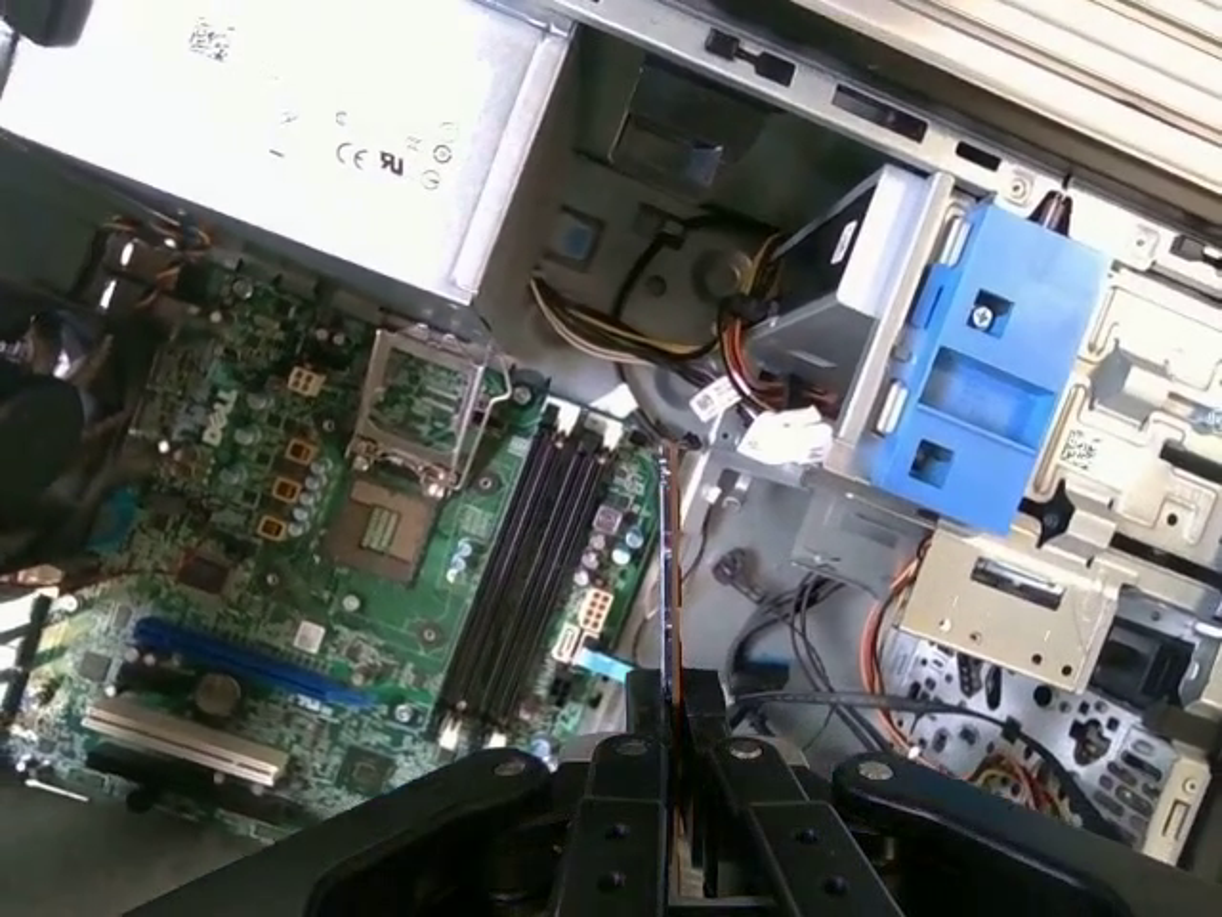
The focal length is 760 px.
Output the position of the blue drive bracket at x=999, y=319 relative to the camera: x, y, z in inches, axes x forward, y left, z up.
(8.1, -4.2, 1.6)
